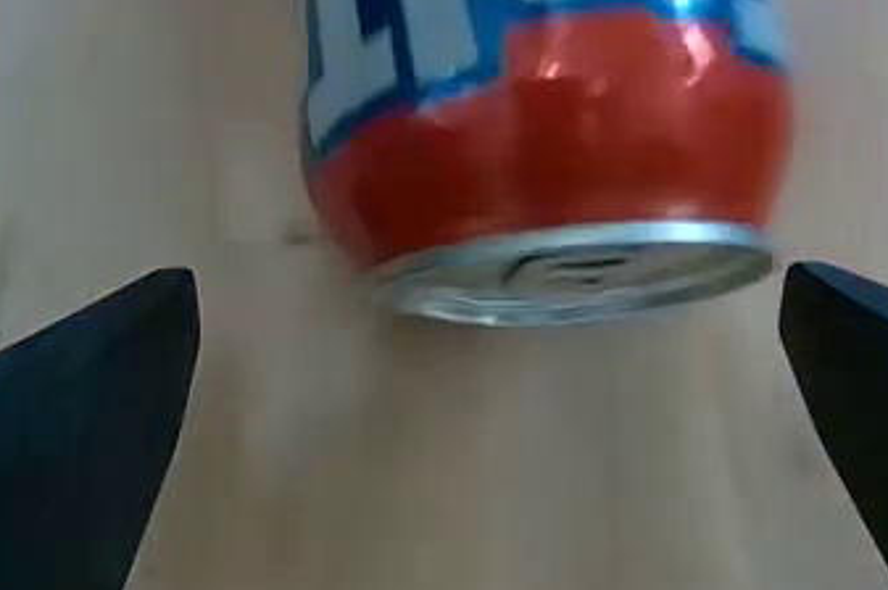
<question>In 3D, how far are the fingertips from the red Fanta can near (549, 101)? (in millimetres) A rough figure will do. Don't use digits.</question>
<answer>Thirty-one millimetres.</answer>
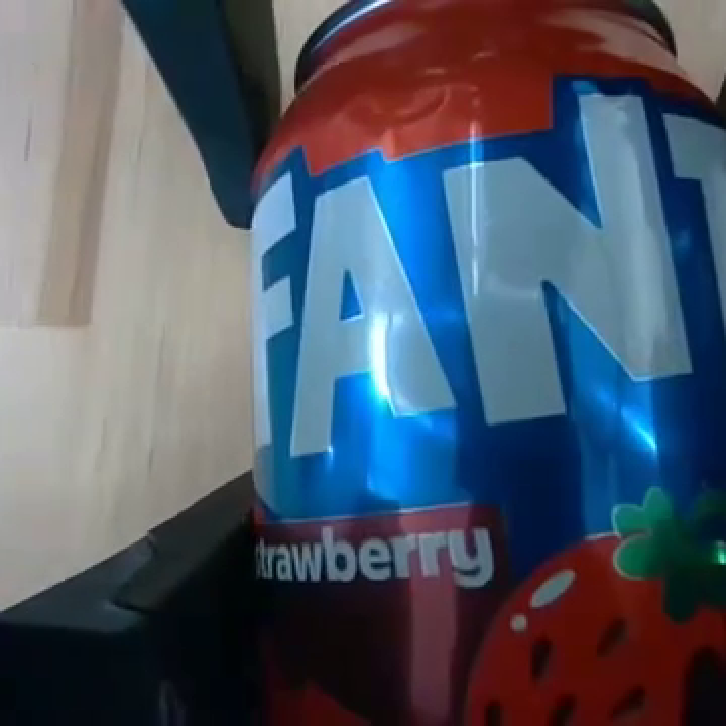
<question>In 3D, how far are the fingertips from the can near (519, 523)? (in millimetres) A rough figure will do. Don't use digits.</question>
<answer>Fifty millimetres.</answer>
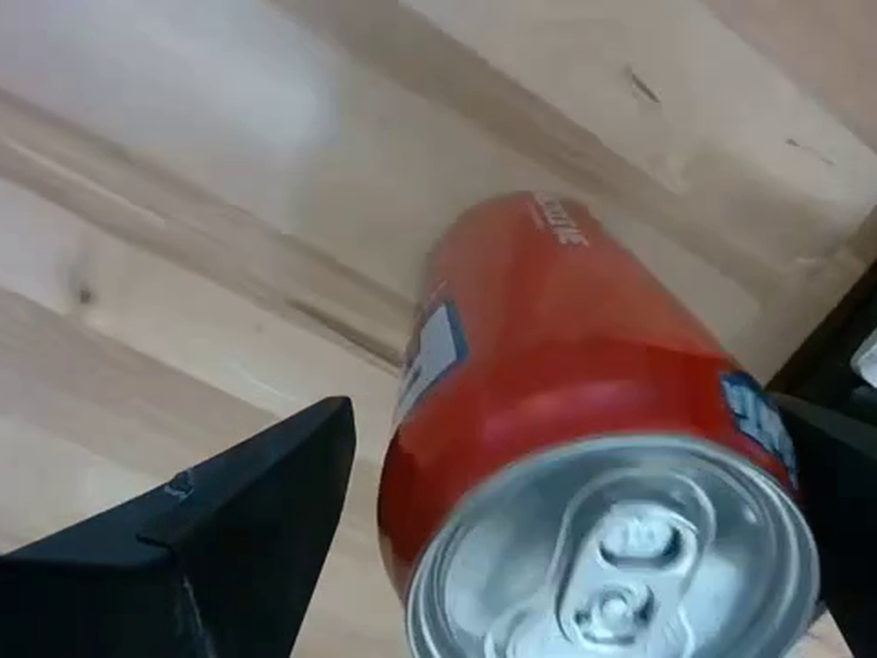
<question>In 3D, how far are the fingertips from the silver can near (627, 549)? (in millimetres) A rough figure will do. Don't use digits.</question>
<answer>Thirty-three millimetres.</answer>
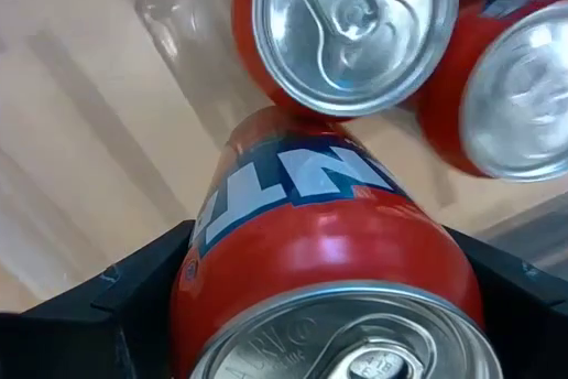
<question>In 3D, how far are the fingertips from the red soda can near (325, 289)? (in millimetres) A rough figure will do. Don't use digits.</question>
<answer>Fifty millimetres.</answer>
